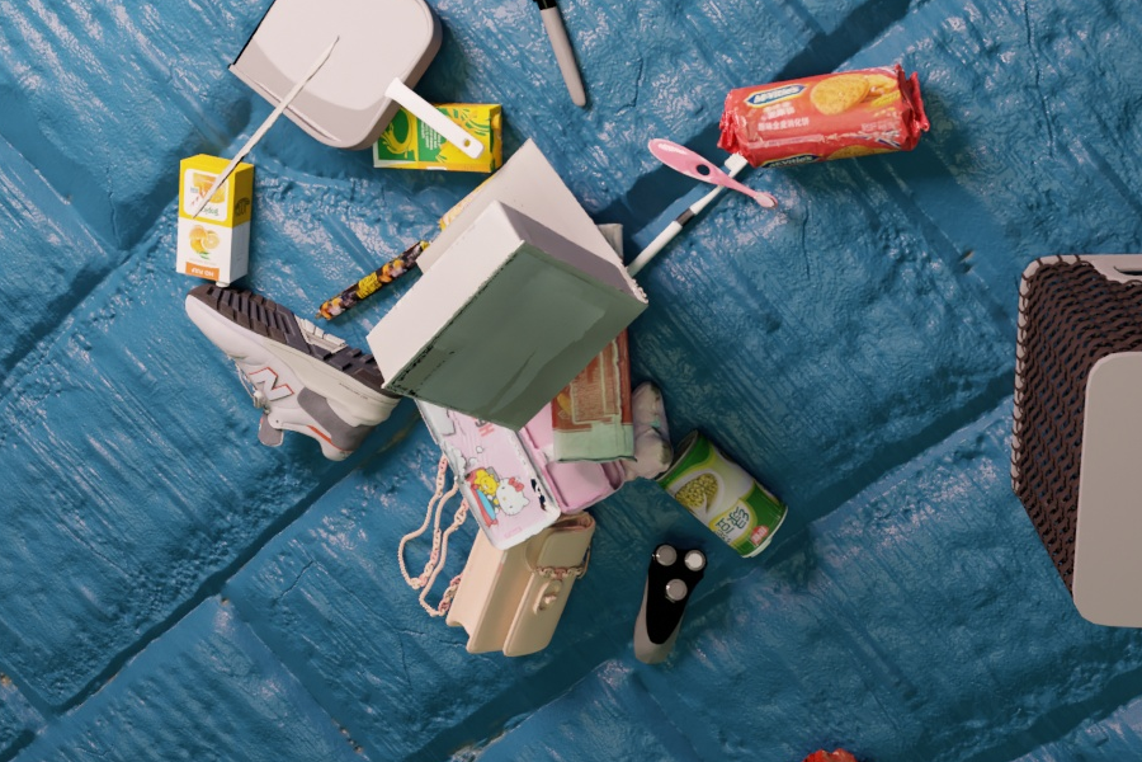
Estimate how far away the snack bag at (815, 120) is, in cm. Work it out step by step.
Edges: (720, 132), (924, 106)
True size ≈ 17.9 cm
Size in the image = √((924 − 720)² + (132 − 106)²) = 206 px
Focal length ≈ 1160 px
Distance from the camera = focal length × true size / size in the image = 1160 × 17.9 / 206 = 100.8 cm
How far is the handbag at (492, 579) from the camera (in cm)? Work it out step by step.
Edges: (400, 537), (566, 601)
True size ≈ 18.7 cm
Size in the image = √((566 − 400)² + (601 − 537)²) = 178 px
Distance from the camera = focal length × true size / size in the image = 1160 × 18.7 / 178 = 121.9 cm
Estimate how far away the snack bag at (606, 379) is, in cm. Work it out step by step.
Edges: (600, 224), (608, 461)
True size ≈ 22.3 cm
Size in the image = √((608 − 600)² + (461 − 224)²) = 237 px
Distance from the camera = focal length × true size / size in the image = 1160 × 22.3 / 237 = 109.1 cm
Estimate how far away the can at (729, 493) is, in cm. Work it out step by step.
Edges: (675, 452), (773, 535)
True size ≈ 12.7 cm
Size in the image = √((773 − 675)² + (535 − 452)²) = 128 px
Distance from the camera = focal length × true size / size in the image = 1160 × 12.7 / 128 = 115.1 cm
